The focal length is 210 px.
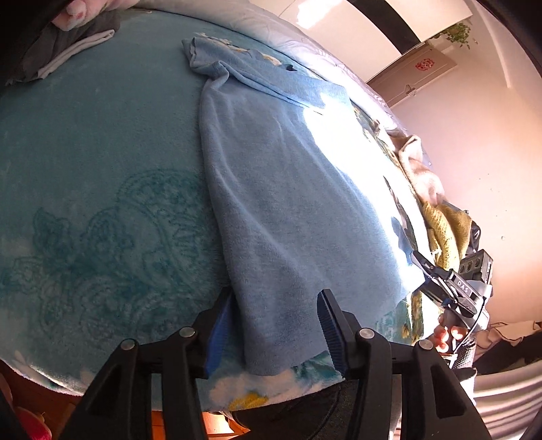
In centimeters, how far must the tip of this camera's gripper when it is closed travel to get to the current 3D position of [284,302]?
1.0

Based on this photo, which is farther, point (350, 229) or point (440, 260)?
point (440, 260)

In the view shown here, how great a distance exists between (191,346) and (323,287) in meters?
0.115

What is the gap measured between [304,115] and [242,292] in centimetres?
26.7

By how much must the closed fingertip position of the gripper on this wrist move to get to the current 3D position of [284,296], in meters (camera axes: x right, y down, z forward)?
(0.007, 0.003, 0.002)

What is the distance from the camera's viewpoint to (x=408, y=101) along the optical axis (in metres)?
2.090

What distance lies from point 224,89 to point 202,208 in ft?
0.541

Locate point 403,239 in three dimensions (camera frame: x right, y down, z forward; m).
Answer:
(0.219, 0.002, 0.303)

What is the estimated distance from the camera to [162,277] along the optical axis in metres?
0.100

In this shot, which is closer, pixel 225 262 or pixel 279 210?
pixel 225 262

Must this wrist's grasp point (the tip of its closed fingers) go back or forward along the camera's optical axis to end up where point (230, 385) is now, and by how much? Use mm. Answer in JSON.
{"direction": "back", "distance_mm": 32}

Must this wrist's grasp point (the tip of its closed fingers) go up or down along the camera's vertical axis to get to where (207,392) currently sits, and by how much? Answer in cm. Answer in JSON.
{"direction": "down", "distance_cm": 5.3}

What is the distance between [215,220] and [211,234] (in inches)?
0.42

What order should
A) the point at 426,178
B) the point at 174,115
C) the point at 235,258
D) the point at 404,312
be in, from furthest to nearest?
the point at 426,178 > the point at 404,312 > the point at 174,115 > the point at 235,258

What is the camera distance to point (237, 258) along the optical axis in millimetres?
121

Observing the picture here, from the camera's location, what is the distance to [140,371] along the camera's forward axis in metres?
0.053

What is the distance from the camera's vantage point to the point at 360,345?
69 mm

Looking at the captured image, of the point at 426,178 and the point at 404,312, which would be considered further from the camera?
the point at 426,178

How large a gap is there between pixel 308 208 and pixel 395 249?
0.171 meters

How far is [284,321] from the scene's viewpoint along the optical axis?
4.97 inches

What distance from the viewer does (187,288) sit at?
10.7 centimetres

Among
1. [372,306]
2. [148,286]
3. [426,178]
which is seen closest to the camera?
[148,286]

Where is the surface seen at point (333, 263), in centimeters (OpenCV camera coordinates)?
(5.2, 2.2, 17.8)

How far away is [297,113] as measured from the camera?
258 mm

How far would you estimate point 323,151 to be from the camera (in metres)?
0.248

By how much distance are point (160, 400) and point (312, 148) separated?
10.77 inches

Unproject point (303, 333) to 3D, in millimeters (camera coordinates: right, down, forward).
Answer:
(20, 66, 132)
